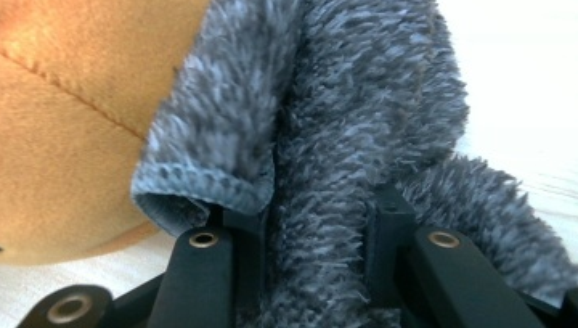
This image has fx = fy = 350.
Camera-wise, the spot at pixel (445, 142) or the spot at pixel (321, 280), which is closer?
The spot at pixel (321, 280).
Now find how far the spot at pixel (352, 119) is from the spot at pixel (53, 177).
Around 78mm.
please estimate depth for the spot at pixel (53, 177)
Around 89mm.
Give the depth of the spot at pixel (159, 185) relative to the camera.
Around 73mm.
